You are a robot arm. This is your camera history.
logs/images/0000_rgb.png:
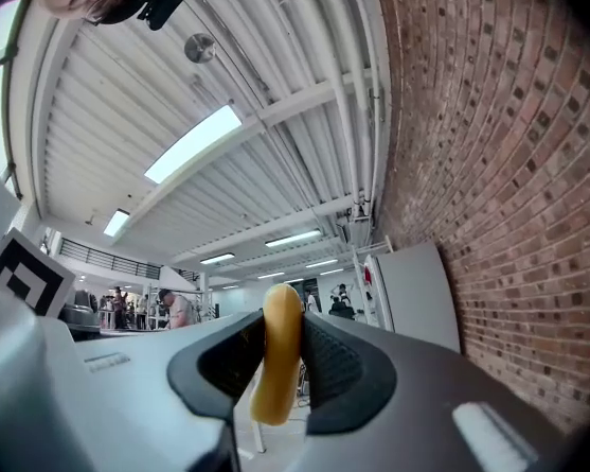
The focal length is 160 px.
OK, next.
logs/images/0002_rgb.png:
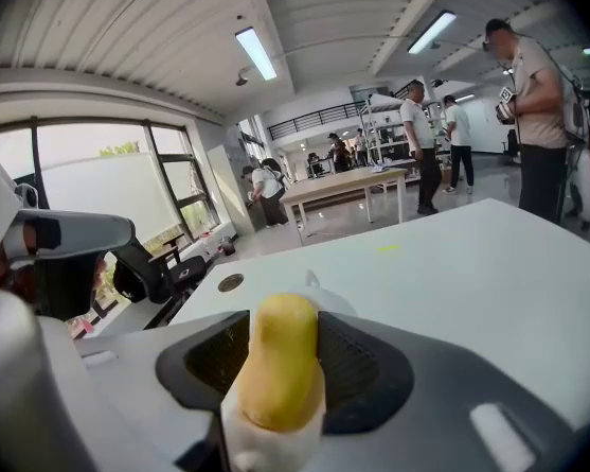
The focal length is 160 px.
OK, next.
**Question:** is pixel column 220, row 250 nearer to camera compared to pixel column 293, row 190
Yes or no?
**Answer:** No.

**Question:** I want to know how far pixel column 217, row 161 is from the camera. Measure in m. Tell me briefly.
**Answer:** About 2.4 m from the camera.

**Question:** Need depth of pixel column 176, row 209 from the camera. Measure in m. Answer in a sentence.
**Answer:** That's 2.0 m.

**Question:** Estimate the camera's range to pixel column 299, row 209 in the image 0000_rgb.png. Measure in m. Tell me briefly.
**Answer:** Looks like 2.8 m.

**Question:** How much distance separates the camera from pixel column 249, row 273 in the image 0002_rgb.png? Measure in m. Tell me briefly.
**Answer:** About 0.3 m.

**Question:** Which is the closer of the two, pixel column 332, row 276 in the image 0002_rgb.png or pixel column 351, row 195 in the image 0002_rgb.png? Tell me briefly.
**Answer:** Closer: pixel column 332, row 276 in the image 0002_rgb.png

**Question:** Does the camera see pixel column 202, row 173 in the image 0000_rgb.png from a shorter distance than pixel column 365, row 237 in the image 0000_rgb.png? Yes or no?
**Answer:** Yes.

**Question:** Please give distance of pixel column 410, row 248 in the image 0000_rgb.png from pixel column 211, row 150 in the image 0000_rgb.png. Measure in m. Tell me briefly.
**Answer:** About 1.8 m.

